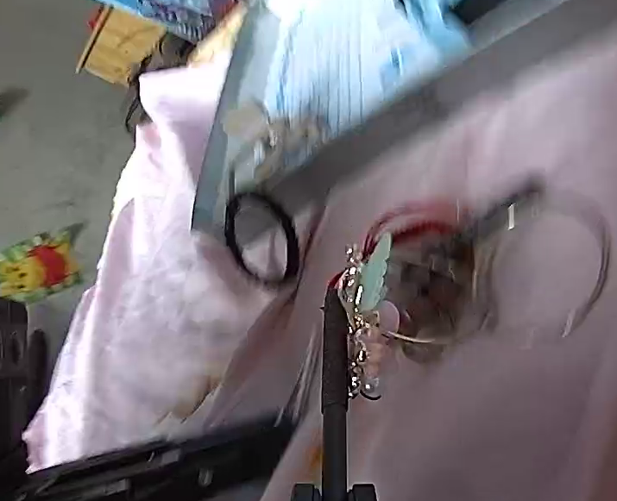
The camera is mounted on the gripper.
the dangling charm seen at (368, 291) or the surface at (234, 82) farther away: The surface at (234, 82)
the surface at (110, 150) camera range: 2394 millimetres
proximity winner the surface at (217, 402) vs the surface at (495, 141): The surface at (495, 141)
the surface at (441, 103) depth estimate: 200 millimetres
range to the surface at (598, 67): 158 millimetres
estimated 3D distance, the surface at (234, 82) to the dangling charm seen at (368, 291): 300 millimetres
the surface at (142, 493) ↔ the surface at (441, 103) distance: 175 millimetres
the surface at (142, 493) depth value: 140 millimetres
